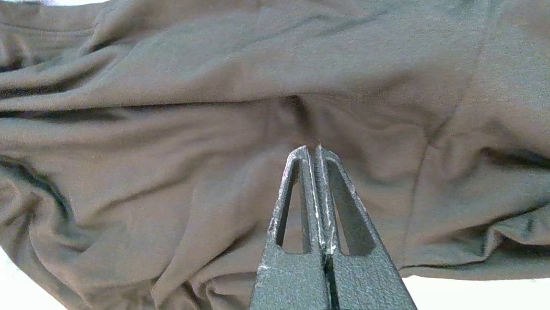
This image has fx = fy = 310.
**Question:** What's the straight distance from the garment at pixel [170, 150] over to the surface at [250, 37]? Give it in cm. Roughly is fine. Tell me briefly.
**Answer:** Around 11 cm.

**Question:** Compute the depth of the garment at pixel [170, 150] in camera coordinates. Give it in cm. Roughly is fine. Tell me briefly.
**Answer:** 24 cm from the camera.

**Question:** Hey, which is nearer the camera, the surface at [408, 44] or the surface at [290, 84]? Tell me briefly.
**Answer:** That's the surface at [408, 44].

**Question:** What's the depth of the surface at [250, 37] in this frame? Give it in cm. Roughly is fine. Tell me briefly.
**Answer:** I'd estimate 19 cm.

**Question:** Of the surface at [91, 243] and the surface at [406, 64], which is a longer way from the camera? Tell me briefly.
**Answer:** The surface at [91, 243] is further away.

**Question:** Estimate how far from the lens the surface at [419, 12] is. Give it in cm. Roughly is fine. Tell me briefly.
**Answer:** Roughly 15 cm from the viewpoint.

**Question:** How far is the surface at [419, 12] to the surface at [127, 217]? Give it in cm. Roughly is fine. Tell me briefly.
**Answer:** My estimate is 27 cm.

**Question:** What's the spatial distance between the surface at [406, 64] and the surface at [408, 44]? Give it in cm. Roughly is fine. Tell me briefly.
**Answer:** It comes to 1 cm.

